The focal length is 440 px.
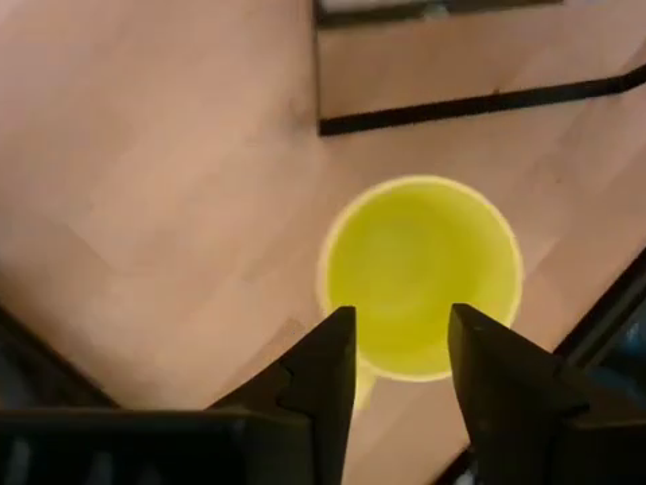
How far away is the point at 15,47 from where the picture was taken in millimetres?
268

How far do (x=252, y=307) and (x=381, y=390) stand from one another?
98mm

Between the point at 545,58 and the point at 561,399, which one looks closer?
the point at 561,399

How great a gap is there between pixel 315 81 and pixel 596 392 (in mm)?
245

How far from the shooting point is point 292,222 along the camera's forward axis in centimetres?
27.1

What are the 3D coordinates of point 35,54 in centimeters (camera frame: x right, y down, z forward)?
(-16.9, -11.1, 26.8)

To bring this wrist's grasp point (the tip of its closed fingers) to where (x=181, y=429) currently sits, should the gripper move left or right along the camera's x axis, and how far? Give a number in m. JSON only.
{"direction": "left", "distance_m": 0.029}

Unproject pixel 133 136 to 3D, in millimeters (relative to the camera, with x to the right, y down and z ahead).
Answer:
(-113, -63, 269)

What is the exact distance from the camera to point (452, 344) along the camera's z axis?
0.10 metres

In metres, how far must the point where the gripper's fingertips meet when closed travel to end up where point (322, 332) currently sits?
0.03

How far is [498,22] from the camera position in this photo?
0.27 meters

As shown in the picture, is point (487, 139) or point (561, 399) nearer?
point (561, 399)

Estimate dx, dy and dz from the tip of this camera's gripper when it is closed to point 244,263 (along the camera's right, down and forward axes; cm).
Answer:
(-6.6, -0.7, 16.3)

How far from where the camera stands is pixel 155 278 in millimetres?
272

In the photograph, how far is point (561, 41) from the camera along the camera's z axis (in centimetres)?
27.1

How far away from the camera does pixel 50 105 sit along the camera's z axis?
0.882 feet

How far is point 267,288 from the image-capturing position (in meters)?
0.27

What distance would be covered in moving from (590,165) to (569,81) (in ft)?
0.18

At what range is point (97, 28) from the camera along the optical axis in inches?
10.54

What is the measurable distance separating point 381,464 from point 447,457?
44 millimetres

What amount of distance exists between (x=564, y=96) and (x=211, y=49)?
0.22 m

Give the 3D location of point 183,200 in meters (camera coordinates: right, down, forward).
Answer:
(-0.084, -0.026, 0.271)

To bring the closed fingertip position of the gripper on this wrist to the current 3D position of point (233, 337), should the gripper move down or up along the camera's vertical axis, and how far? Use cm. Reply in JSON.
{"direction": "down", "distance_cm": 3.9}

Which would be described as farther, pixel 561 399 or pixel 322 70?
pixel 322 70

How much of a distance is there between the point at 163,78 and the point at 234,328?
157 mm
